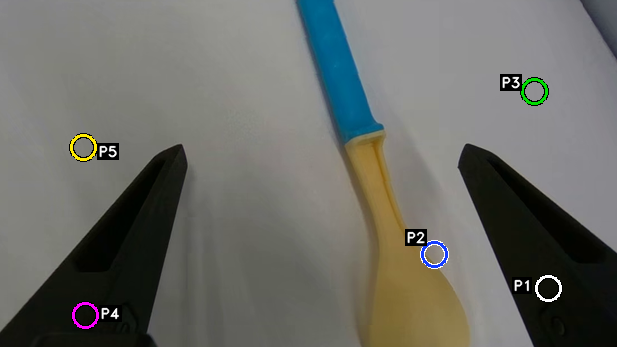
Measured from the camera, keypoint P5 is 13.7 cm away.
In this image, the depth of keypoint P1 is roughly 7.9 cm.
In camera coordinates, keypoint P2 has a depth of 15.9 cm.
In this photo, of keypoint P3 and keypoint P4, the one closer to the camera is keypoint P4.
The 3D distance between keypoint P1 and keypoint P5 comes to 15.5 cm.
